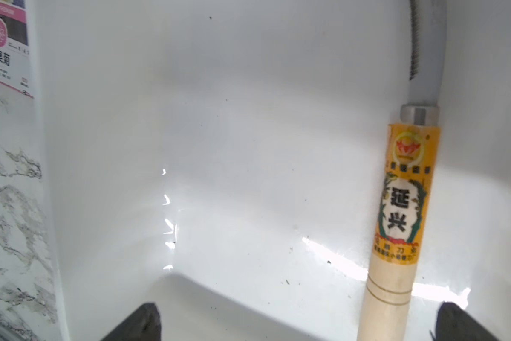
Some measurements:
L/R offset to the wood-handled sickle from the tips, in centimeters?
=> right by 5.4
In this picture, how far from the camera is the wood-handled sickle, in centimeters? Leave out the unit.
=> 13.0
